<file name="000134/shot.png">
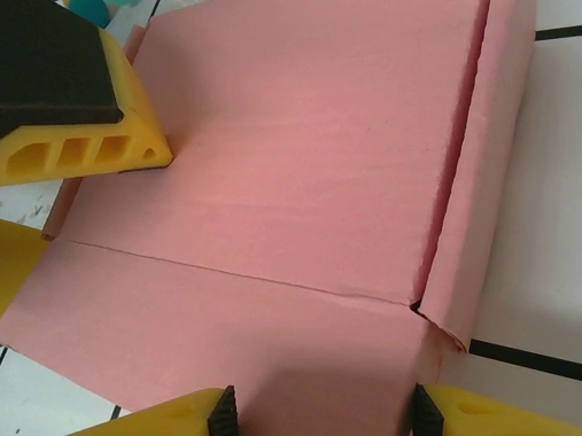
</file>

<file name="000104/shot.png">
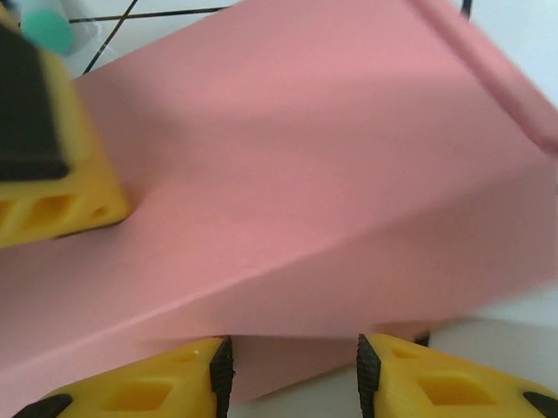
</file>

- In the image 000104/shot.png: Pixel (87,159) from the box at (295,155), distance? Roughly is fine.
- I get 4 cm.
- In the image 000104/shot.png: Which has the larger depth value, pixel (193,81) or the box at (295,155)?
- That's pixel (193,81).
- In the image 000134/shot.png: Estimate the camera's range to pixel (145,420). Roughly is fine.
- Close to 7 cm.
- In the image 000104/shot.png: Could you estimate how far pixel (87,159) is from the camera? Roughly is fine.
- It's about 7 cm away.
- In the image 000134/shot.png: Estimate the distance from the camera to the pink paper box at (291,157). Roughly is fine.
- The pink paper box at (291,157) sits about 12 cm away.
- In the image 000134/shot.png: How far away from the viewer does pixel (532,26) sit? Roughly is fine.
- The camera is 13 cm from pixel (532,26).
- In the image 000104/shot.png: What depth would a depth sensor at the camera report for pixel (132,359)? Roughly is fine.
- That's 9 cm.
